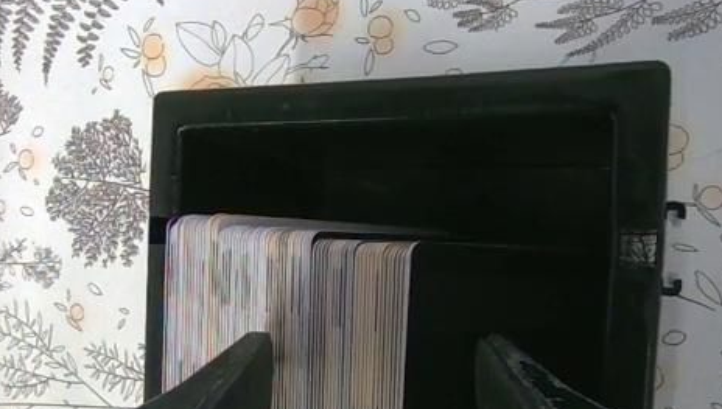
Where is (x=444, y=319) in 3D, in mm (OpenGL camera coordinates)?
(17, -23, -133)

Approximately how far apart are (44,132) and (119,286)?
0.08 m

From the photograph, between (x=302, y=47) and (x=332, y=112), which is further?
(x=302, y=47)

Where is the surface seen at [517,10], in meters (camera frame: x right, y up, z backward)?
(0.049, 0.061, -0.216)

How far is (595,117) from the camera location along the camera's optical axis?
0.439 ft

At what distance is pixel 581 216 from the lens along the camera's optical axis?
187 millimetres

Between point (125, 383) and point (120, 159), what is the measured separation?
9.1 cm

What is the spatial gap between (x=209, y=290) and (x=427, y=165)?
75 millimetres

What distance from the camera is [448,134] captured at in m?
0.16

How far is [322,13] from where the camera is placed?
244 mm

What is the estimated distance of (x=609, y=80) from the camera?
0.13 meters

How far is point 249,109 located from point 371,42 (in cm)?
8.7

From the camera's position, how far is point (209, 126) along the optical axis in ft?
0.54

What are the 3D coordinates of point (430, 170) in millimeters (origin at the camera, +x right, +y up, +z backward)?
(21, 10, -202)

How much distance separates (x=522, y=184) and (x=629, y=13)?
6.1cm

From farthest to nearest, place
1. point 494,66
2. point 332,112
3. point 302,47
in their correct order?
1. point 302,47
2. point 494,66
3. point 332,112

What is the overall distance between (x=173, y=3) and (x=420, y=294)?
190mm

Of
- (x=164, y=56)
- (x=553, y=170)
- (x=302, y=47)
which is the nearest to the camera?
(x=553, y=170)

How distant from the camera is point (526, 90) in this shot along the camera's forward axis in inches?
5.38

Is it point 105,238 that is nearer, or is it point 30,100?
point 105,238

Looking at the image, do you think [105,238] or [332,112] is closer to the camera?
[332,112]

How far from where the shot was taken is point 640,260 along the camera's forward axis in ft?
0.42

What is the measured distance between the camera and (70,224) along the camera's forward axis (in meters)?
0.29
